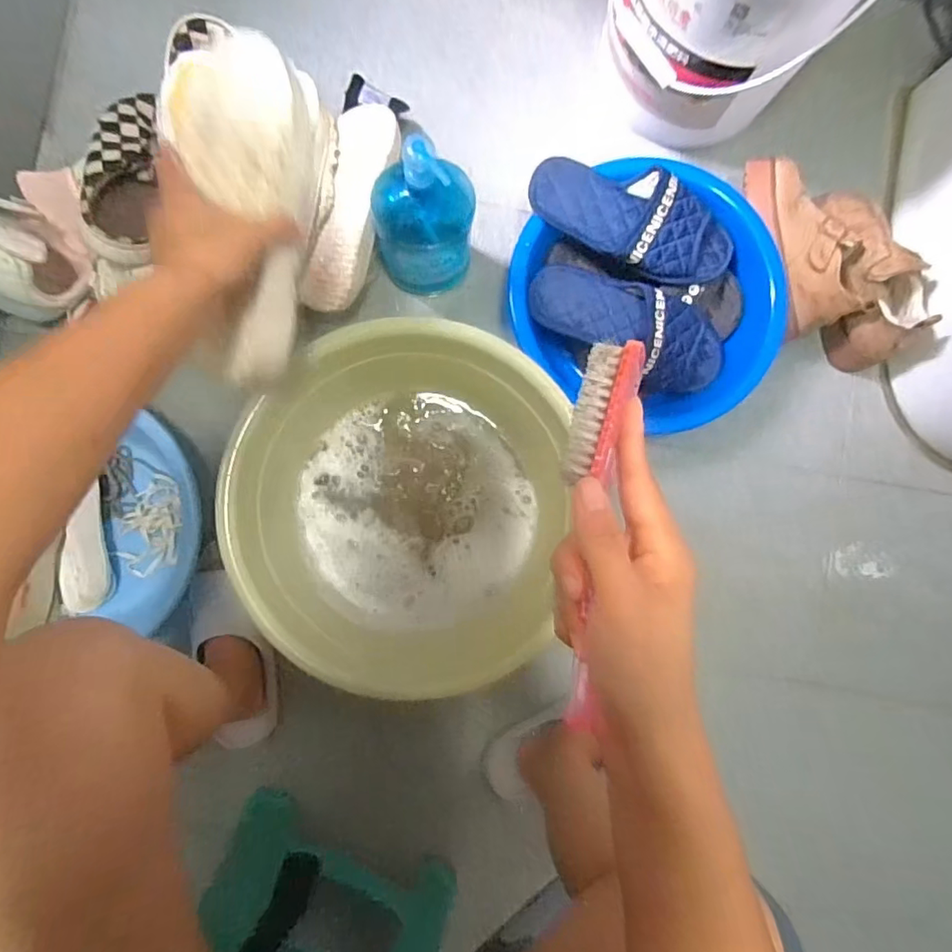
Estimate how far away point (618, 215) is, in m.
0.662
